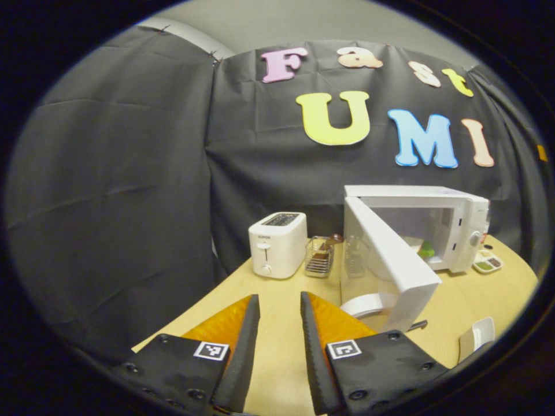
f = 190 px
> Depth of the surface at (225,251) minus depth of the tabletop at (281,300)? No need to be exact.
approx. 58 cm
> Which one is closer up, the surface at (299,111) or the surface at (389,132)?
the surface at (389,132)
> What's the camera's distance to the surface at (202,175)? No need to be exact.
approx. 87 cm
